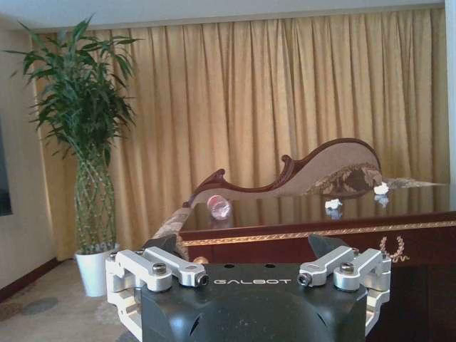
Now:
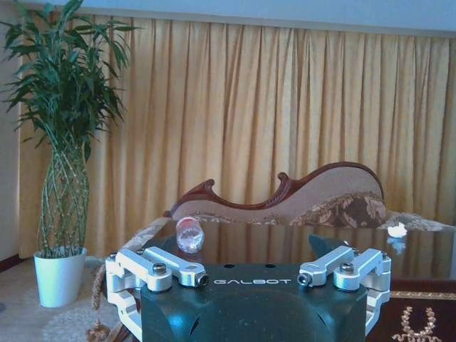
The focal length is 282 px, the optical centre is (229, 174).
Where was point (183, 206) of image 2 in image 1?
[199, 196]
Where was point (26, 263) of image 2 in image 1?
[65, 264]
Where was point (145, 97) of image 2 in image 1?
[151, 101]
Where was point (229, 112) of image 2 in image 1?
[229, 105]
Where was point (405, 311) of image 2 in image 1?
[381, 241]
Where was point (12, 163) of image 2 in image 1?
[39, 176]
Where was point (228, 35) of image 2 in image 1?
[220, 33]
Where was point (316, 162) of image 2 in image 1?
[316, 142]
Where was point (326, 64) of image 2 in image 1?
[315, 49]
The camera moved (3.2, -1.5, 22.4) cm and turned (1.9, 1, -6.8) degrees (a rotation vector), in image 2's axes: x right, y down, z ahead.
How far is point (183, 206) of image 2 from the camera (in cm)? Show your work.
Match in image 1: (199, 196)
Lens distortion: small
With the camera's turn undone = (199, 196) rotated by (-1.9, -1, 6.8) degrees = (191, 201)
Disparity in x = 191 − 183 = 8 px, too small to triangulate
Depth ≈ 211.3 cm
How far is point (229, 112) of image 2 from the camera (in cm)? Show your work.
Match in image 1: (229, 105)
Lens distortion: small
With the camera's turn undone = (229, 105) rotated by (-1.9, -1, 6.8) degrees = (232, 115)
Disparity in x = 232 − 229 = 3 px, too small to triangulate
Depth ≈ 268.7 cm
